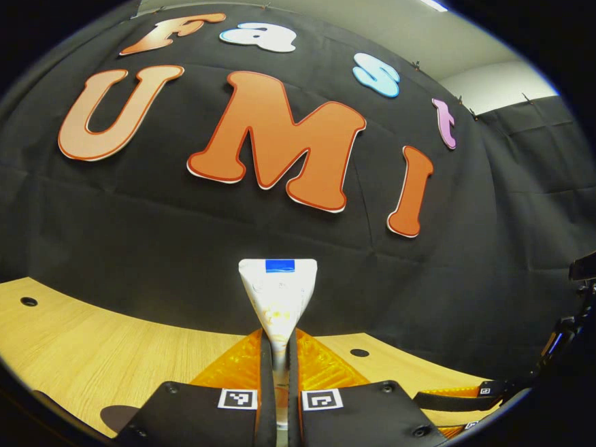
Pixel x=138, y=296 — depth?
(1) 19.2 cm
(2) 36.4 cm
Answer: (2)
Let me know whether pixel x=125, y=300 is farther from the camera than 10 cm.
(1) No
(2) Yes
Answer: (2)
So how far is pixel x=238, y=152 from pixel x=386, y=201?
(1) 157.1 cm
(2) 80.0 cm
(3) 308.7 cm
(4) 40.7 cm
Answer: (4)
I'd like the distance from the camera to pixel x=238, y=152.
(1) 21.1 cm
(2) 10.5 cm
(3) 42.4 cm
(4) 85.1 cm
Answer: (3)
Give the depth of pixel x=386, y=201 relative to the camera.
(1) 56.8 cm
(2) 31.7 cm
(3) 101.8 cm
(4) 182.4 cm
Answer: (1)
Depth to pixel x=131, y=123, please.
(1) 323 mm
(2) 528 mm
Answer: (1)
